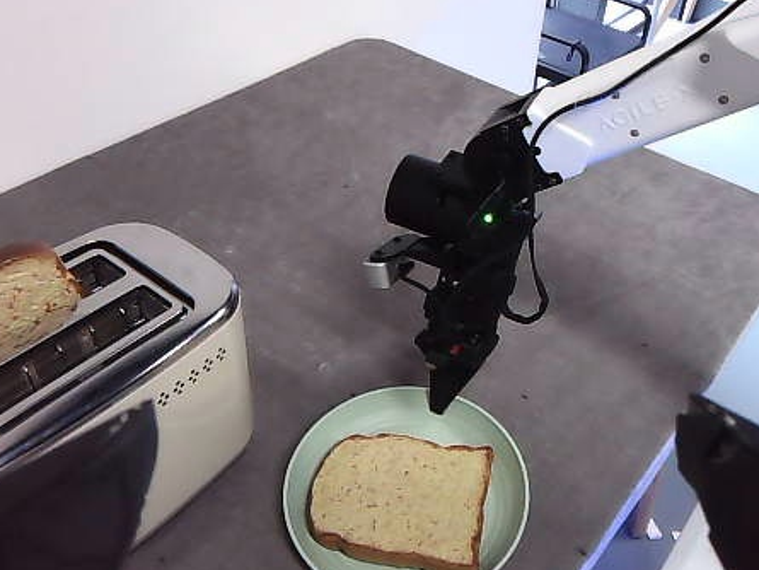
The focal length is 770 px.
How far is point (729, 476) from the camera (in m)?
0.115
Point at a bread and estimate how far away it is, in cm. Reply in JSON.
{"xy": [396, 500], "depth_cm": 62.2}
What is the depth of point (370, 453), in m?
0.655
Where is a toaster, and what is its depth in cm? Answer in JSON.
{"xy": [154, 333], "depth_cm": 52.7}
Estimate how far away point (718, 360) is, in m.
0.792
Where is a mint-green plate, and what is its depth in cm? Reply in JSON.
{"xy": [396, 410], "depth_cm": 70.6}
